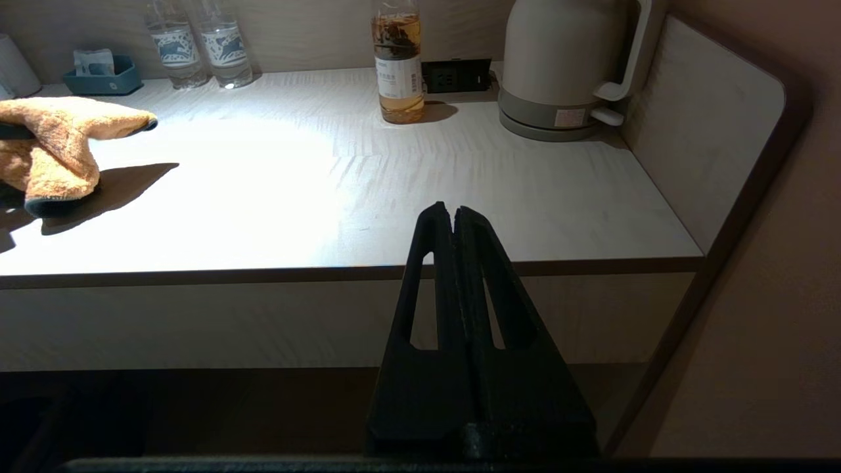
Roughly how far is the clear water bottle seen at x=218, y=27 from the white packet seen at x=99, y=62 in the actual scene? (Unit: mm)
244

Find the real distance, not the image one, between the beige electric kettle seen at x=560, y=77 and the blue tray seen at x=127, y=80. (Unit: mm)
729

